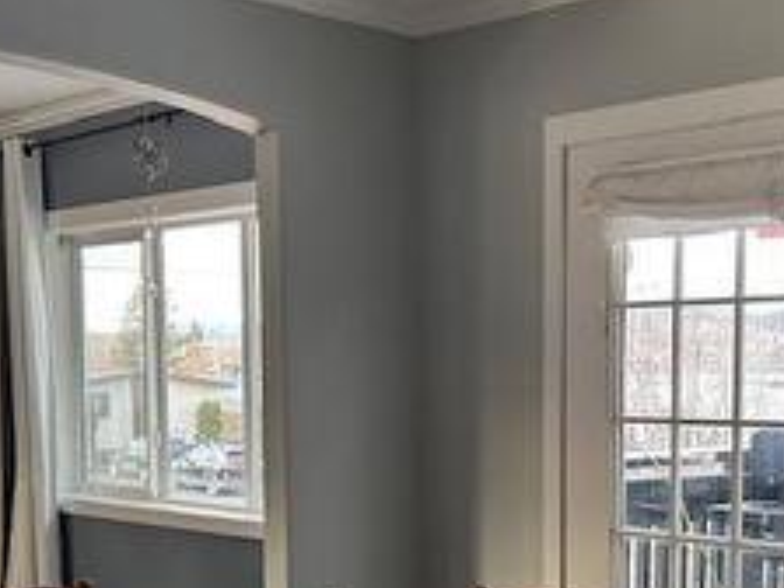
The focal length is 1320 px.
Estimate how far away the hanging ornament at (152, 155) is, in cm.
514.5
